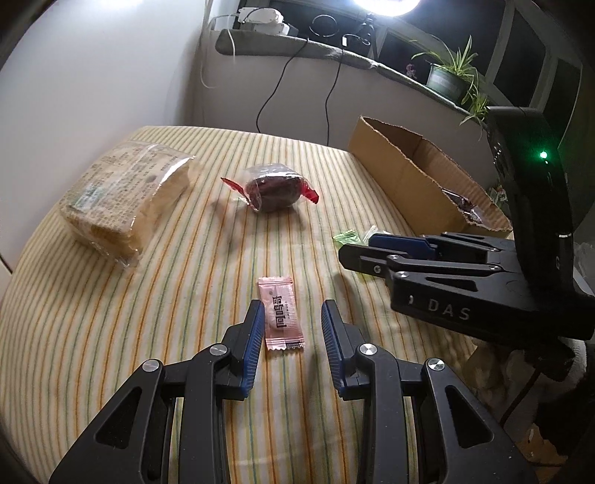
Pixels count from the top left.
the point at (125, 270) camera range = 4.9 inches
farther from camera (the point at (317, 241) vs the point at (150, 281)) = The point at (317, 241)
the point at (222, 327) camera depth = 4.7 inches
